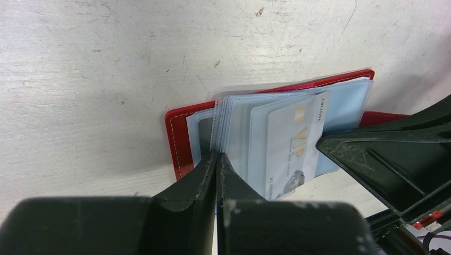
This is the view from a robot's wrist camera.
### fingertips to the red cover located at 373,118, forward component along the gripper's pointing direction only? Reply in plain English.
The red cover located at 373,118: 0.056 metres.

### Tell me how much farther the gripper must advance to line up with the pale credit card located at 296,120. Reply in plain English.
Approximately 0.028 metres.

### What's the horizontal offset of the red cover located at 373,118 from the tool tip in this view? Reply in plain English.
I'd say 0.137 metres to the right.

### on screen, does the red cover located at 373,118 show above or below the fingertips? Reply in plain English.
The red cover located at 373,118 appears above the fingertips in the image.

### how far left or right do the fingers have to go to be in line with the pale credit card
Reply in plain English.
Close to 0.056 metres to the right.

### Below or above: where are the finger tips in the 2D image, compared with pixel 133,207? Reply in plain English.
The finger tips appear above pixel 133,207 in the 2D image.

